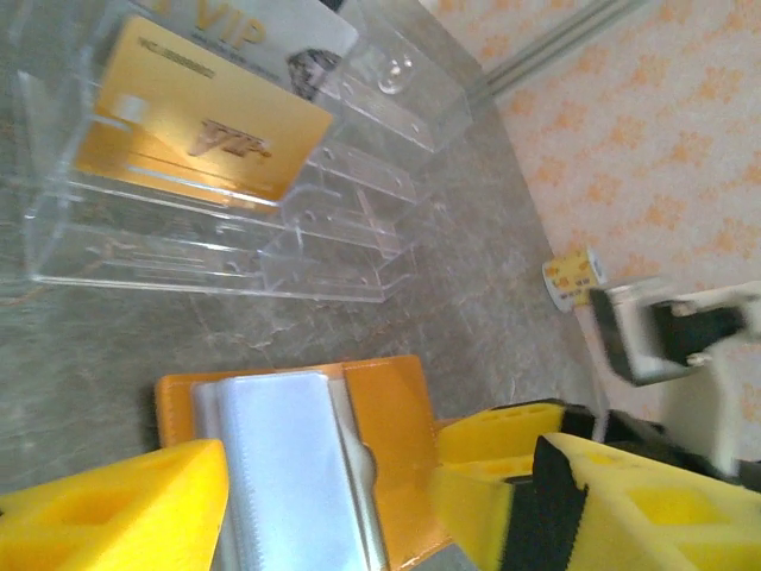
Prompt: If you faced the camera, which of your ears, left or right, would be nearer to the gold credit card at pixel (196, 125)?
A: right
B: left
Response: A: right

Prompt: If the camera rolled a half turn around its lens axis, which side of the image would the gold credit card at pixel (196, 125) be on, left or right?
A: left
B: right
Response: B: right

